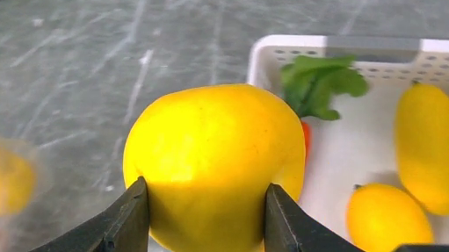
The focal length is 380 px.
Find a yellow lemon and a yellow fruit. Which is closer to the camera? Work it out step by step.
Yellow lemon: at (387, 219), depth ≈ 32.6 cm
Yellow fruit: at (213, 145), depth ≈ 13.0 cm
Depths: 13.0 < 32.6
Closer to the camera: yellow fruit
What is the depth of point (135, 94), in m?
0.467
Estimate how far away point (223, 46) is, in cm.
45.1
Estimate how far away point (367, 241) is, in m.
0.333
